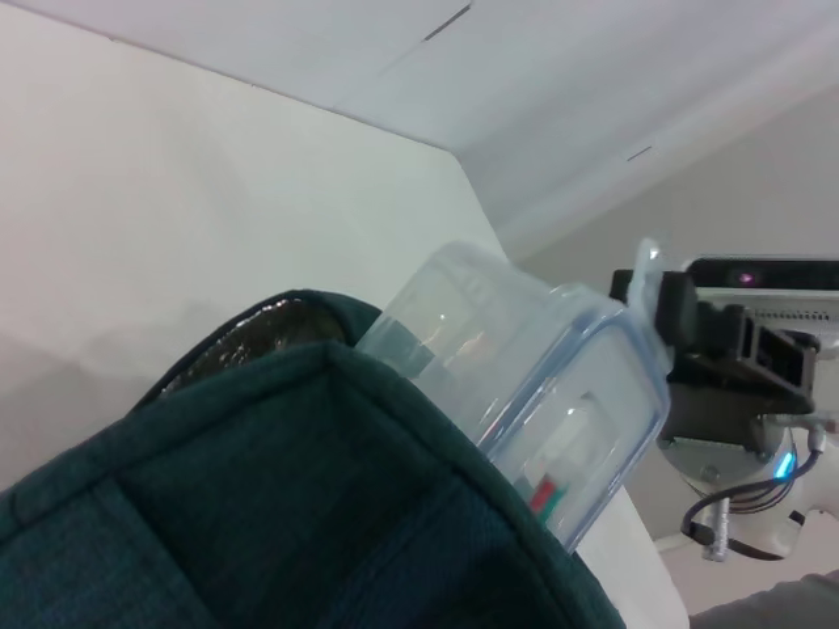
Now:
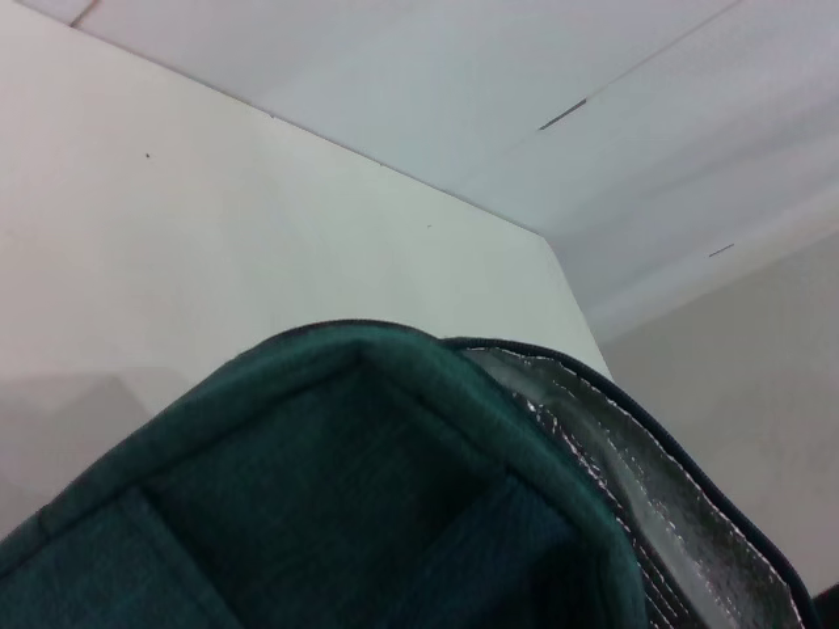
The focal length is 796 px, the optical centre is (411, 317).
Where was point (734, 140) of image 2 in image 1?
[632, 43]
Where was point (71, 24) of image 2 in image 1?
out of view
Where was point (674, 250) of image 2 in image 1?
[587, 159]
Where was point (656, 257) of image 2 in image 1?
[569, 167]
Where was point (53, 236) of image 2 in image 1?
out of view
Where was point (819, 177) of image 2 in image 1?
[726, 77]
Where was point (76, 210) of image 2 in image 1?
out of view
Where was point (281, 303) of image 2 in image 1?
[130, 244]
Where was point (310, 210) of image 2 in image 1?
[165, 140]
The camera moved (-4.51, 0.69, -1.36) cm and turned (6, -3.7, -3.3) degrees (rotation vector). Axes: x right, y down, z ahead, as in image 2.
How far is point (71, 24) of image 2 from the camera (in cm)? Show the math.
Match in image 1: out of view, so can't triangulate
Depth by eye ~ 39.0 cm
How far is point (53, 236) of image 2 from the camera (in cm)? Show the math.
Match in image 1: out of view, so can't triangulate
Depth by eye ~ 32.8 cm
